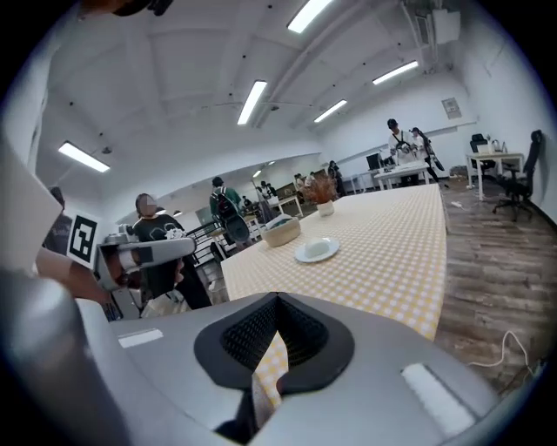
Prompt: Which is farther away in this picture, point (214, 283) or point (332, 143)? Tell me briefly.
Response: Looks like point (332, 143).

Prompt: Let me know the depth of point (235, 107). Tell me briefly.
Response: About 2.15m.

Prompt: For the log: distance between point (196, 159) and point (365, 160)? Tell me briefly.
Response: Estimated: 5.35m.

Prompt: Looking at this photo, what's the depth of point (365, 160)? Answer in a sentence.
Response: The depth is 3.92m.

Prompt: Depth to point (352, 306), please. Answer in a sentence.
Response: The camera is 0.19m from point (352, 306).

